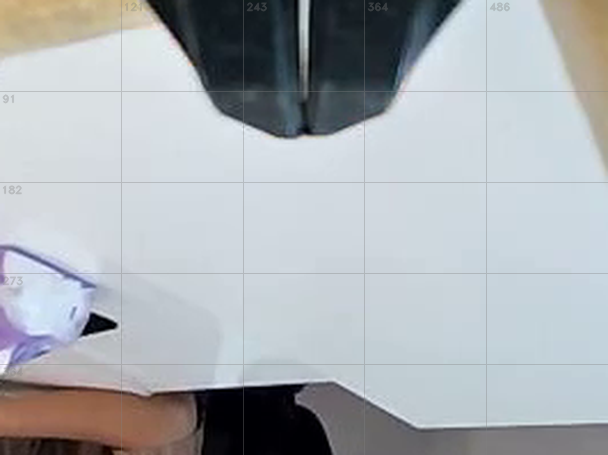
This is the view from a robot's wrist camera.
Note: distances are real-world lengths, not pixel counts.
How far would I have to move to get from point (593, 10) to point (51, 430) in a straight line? About 39.9 in apart.
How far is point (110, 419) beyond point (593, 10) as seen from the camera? Close to 35.5 in.
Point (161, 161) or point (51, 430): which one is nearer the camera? point (161, 161)
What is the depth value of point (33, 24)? Estimated at 4.1 in.
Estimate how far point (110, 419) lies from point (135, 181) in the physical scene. I get 24.0 in.
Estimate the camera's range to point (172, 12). Around 2.7 in.
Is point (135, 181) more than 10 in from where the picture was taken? yes
